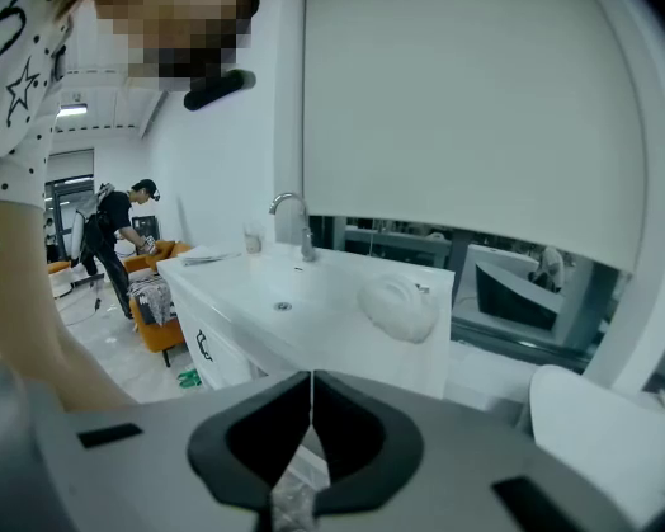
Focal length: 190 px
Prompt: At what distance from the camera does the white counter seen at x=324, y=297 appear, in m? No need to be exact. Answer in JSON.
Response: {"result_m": 0.51}

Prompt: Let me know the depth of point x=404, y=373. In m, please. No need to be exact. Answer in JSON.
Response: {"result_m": 0.24}

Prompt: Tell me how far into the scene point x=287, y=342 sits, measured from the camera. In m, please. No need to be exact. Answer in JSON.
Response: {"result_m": 0.27}

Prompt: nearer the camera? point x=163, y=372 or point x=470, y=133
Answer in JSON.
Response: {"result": "point x=470, y=133"}

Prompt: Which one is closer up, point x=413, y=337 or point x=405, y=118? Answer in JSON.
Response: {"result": "point x=413, y=337"}

